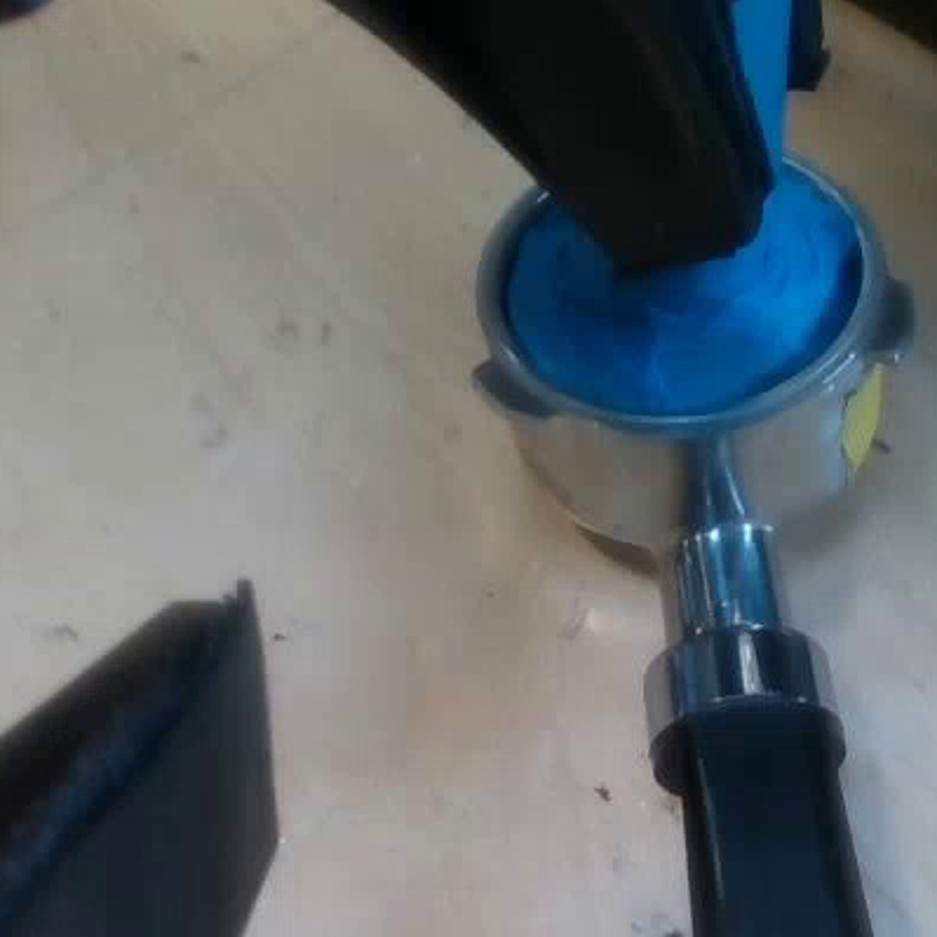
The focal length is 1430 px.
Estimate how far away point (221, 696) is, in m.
0.099
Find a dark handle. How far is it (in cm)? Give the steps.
Location: (755, 766)
Opposite edges: (686, 835), (844, 812)
Size in pixels = sqrt((844 - 686)^2 + (835 - 812)^2) = 160 px
Physical size ≈ 2.0 cm
Distance from the camera = focal length * physical size / size in pixels = 1430 * 2.0 / 160 = 17.9 cm
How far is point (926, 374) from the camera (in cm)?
24.7
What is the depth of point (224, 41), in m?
0.297
